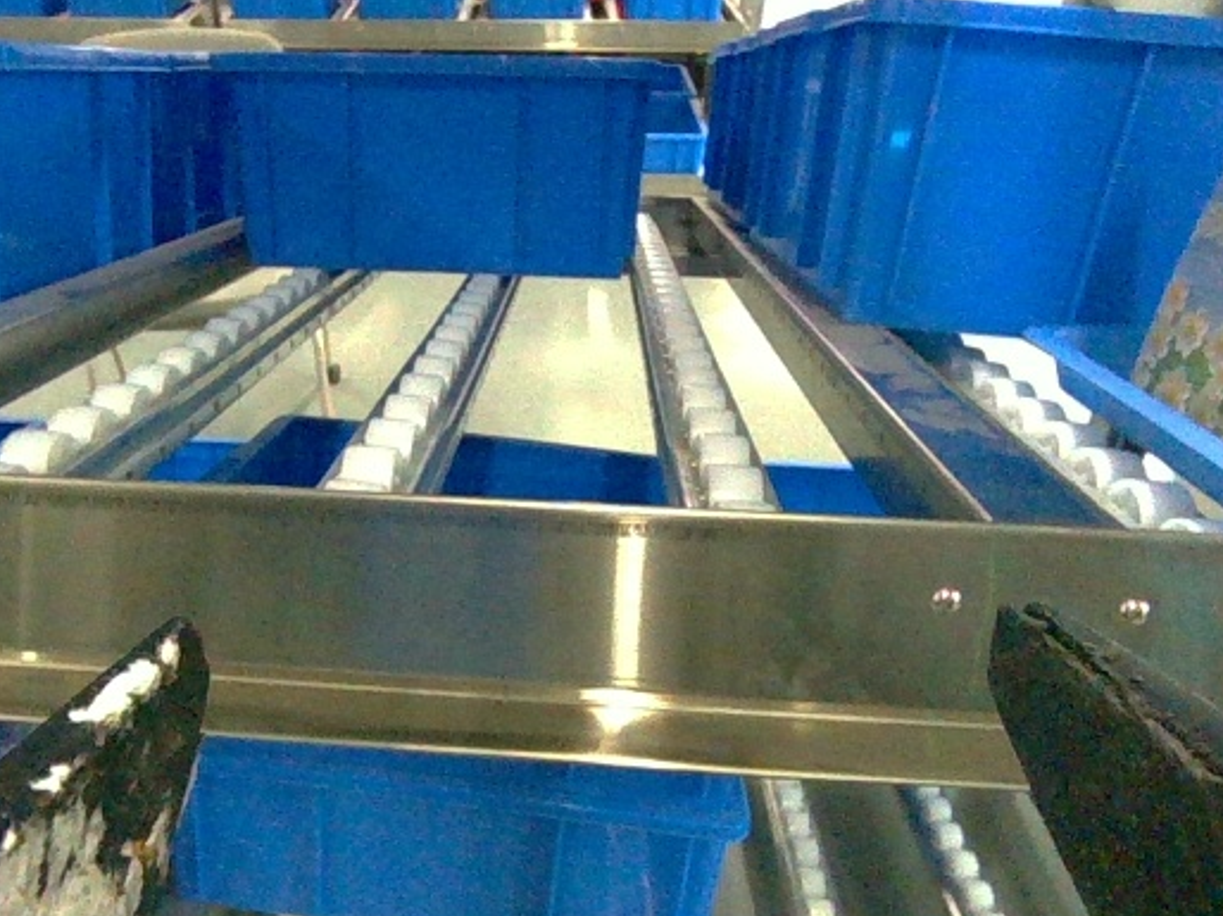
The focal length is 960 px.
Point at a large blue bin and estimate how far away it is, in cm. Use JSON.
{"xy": [993, 170], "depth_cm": 51.6}
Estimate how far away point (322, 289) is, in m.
0.811
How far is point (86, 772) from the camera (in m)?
0.075
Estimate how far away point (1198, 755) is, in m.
0.074
